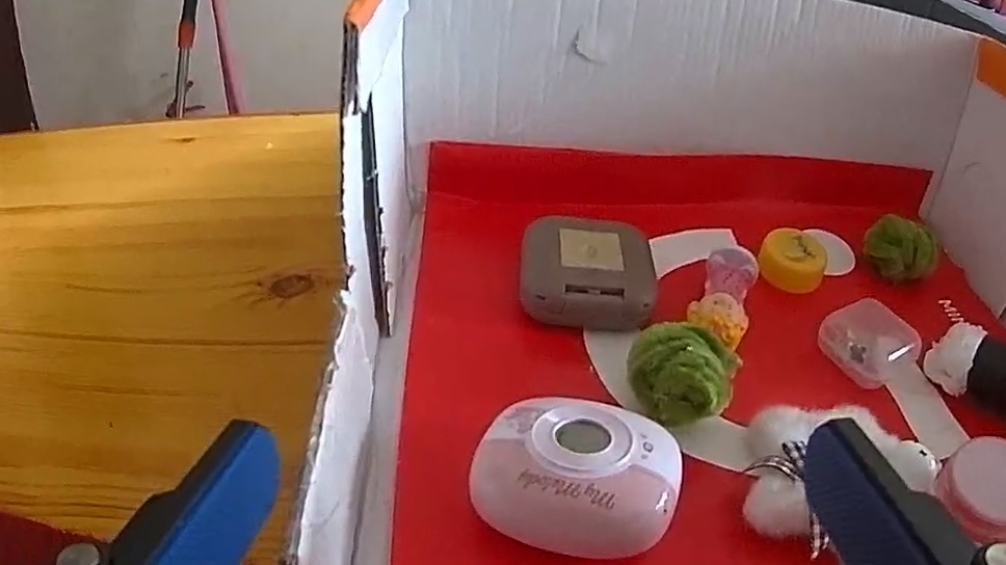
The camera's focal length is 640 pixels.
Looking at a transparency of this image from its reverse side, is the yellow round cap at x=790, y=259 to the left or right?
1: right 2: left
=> 2
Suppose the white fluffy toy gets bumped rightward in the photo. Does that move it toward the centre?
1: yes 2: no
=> 2
